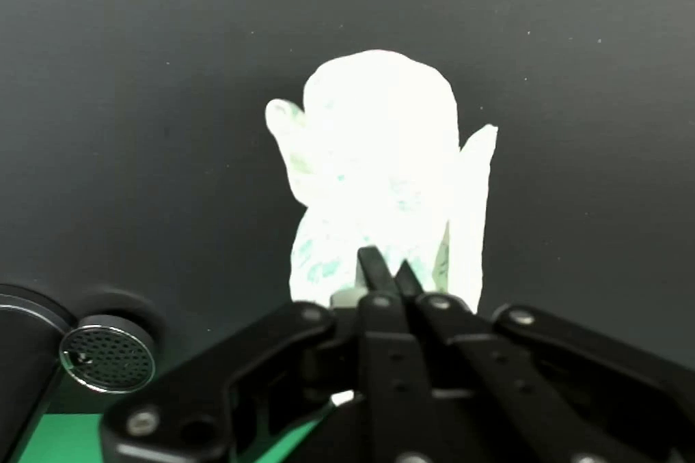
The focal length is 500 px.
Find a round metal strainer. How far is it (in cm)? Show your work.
Position in the image: (107, 354)
Opposite edges: (59, 354), (154, 354)
Apparent size = 154 − 59 = 95 px
True size ≈ 9.4 cm
Depth = focal length × true size ÷ apparent size = 500 × 9.4 ÷ 95 = 49.5 cm
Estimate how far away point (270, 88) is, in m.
0.368
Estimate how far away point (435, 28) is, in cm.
34.3
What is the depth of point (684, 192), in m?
0.407
